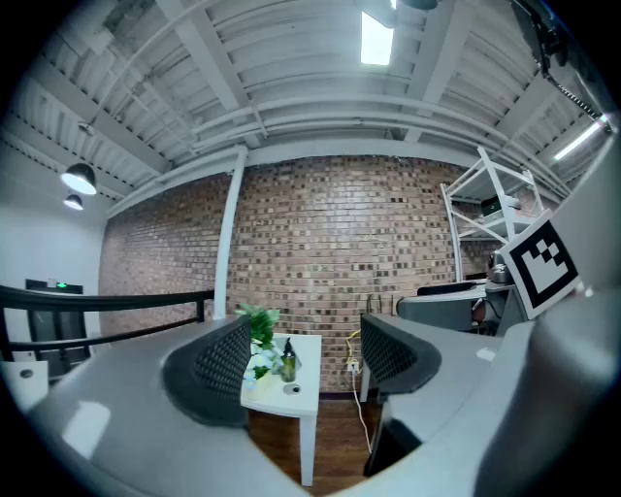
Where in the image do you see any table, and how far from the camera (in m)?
<307, 369>, 0.50 m
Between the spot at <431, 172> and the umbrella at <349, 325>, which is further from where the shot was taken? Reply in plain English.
I can't see the umbrella here.
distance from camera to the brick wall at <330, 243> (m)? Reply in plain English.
It's about 1.22 m away.
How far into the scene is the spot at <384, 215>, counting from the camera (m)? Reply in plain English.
Maybe 1.24 m.
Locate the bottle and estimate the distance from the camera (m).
<288, 365>, 0.41 m
